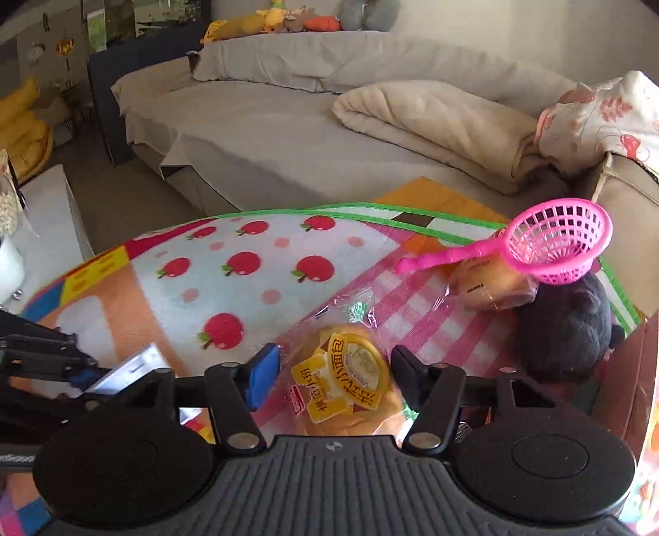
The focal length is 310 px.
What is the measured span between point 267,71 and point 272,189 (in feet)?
3.440

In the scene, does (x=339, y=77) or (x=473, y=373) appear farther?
(x=339, y=77)

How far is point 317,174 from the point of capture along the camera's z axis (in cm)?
55.2

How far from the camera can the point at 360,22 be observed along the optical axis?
0.954 m

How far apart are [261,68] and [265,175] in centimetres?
107.3

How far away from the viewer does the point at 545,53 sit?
25.12 inches

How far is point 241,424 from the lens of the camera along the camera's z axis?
0.200ft

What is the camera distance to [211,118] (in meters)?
0.874

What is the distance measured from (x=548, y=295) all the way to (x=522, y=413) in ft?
0.456

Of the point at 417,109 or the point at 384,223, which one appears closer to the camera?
the point at 384,223

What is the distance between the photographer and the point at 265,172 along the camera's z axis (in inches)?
24.73

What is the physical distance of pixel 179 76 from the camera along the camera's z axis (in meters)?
1.529

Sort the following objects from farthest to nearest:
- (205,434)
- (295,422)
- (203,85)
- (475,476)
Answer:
(203,85) → (295,422) → (205,434) → (475,476)

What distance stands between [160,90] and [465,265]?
6.789 ft

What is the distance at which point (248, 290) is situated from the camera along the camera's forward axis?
0.224 m

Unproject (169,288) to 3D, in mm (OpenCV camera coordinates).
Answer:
(-134, 9, 225)

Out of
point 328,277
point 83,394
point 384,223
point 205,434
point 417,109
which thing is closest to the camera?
point 83,394

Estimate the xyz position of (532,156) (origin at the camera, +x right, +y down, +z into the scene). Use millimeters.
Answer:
(364, -222, 447)

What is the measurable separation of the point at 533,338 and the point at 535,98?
834mm

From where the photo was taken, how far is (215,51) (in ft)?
4.764

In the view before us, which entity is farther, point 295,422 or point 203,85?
point 203,85

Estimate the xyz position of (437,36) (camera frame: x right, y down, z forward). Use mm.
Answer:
(392, -909, 849)

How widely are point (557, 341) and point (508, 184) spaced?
1.387 ft
